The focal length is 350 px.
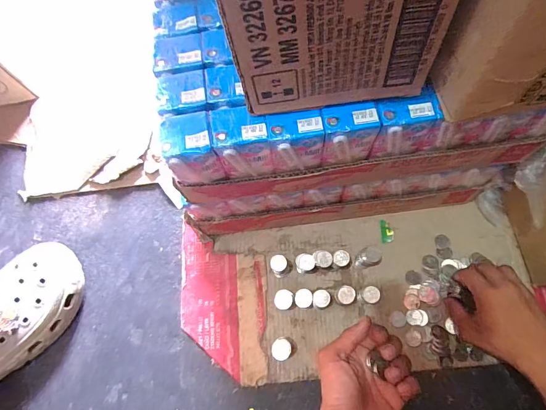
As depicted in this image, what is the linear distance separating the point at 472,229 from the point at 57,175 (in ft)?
2.280

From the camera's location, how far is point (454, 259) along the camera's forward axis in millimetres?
498

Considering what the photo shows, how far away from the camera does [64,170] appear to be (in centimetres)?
65.4

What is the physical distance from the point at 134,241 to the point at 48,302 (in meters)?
0.133

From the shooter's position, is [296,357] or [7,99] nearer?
[296,357]

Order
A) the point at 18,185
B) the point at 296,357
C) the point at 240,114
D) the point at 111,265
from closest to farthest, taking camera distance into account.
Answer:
the point at 240,114 → the point at 296,357 → the point at 111,265 → the point at 18,185

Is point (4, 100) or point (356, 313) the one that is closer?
point (356, 313)

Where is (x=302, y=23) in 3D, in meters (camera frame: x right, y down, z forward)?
(0.020, -0.119, 0.230)

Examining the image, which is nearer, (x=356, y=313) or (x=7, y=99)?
(x=356, y=313)

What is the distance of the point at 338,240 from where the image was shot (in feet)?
1.734

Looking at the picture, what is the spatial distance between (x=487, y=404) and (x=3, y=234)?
0.734m

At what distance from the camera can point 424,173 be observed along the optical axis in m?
0.418

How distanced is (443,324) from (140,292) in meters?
0.435

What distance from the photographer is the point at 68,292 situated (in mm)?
505

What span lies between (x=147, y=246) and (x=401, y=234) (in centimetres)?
38.9

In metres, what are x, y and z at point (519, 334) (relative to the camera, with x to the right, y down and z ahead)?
(0.271, 0.142, 0.371)

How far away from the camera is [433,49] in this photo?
25.4 cm

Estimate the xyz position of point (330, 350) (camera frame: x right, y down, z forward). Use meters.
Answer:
(0.058, 0.146, 0.351)

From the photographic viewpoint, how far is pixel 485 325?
1.303 ft

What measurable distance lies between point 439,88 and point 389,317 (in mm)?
315

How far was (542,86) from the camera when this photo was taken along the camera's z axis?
10.20 inches

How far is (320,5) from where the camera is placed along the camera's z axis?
218mm

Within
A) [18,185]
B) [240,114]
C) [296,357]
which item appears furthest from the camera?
[18,185]
